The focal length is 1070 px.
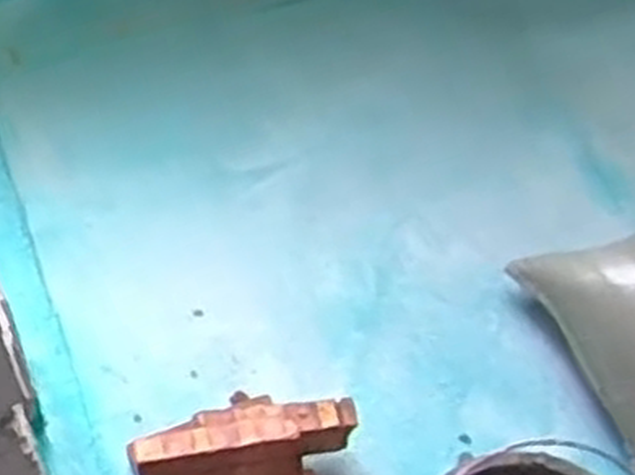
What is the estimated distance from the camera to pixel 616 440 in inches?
65.16

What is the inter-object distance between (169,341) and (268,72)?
520 mm

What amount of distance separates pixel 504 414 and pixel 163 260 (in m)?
0.575

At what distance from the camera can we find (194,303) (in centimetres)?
167.1

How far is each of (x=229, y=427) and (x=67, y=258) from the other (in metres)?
0.433

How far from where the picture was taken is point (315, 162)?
181.1cm

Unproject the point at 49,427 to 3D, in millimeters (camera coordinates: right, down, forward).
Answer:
(-388, 275, 1505)

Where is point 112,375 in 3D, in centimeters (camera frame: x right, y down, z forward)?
(-31.3, 21.1, 160.3)

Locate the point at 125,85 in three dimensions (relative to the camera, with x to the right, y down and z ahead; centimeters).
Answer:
(-32.8, -26.0, 181.7)

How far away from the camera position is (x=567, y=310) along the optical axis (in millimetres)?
1666

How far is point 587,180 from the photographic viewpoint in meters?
1.854

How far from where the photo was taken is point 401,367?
1673mm

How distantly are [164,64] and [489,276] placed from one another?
646 millimetres

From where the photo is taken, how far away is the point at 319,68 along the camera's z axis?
1.900 m

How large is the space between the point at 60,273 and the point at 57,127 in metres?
0.263

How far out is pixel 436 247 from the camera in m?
1.761

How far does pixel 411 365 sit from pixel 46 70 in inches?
30.31

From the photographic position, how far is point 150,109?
1.801 metres
